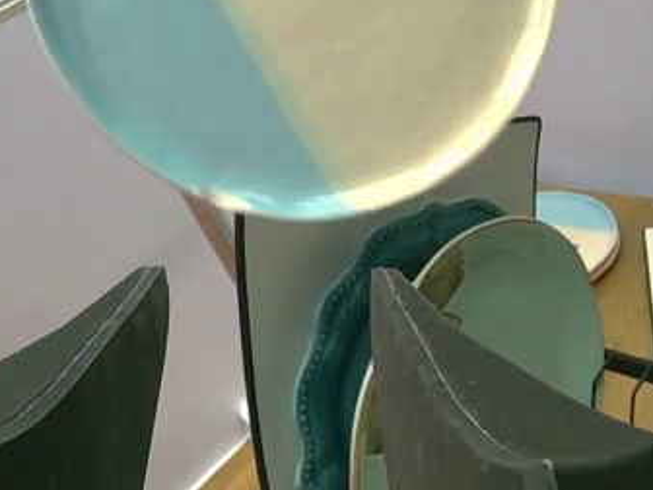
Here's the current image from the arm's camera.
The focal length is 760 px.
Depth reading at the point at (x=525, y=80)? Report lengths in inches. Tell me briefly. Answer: The depth of the point at (x=525, y=80) is 11.6 inches.
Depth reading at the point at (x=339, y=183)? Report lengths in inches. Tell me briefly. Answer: The depth of the point at (x=339, y=183) is 11.3 inches.
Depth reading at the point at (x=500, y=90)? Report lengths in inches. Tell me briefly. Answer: The depth of the point at (x=500, y=90) is 11.7 inches.
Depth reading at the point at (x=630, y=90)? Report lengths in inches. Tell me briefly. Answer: The depth of the point at (x=630, y=90) is 37.4 inches.
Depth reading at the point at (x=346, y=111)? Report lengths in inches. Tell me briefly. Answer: The depth of the point at (x=346, y=111) is 11.3 inches.
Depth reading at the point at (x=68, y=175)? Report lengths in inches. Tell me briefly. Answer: The depth of the point at (x=68, y=175) is 27.6 inches.
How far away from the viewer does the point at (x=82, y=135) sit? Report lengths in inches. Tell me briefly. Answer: The point at (x=82, y=135) appears at a camera distance of 27.7 inches.
